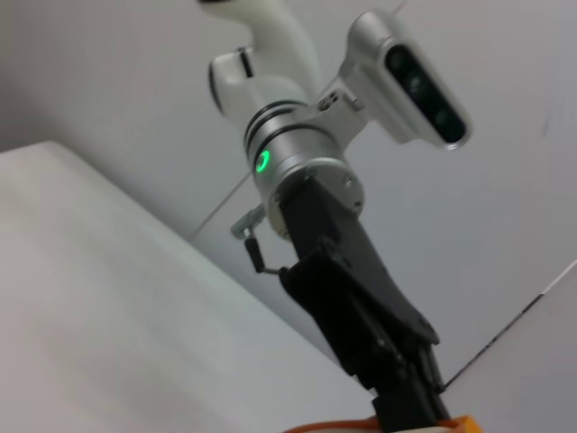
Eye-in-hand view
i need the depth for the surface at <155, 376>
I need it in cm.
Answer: Roughly 43.4 centimetres
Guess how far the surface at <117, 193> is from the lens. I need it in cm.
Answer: Roughly 70.2 centimetres
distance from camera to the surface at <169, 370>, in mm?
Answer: Roughly 456 millimetres
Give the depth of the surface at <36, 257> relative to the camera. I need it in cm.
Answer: Roughly 44.0 centimetres
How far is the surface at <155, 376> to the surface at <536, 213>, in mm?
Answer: Roughly 600 millimetres
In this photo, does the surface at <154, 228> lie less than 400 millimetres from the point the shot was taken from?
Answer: No
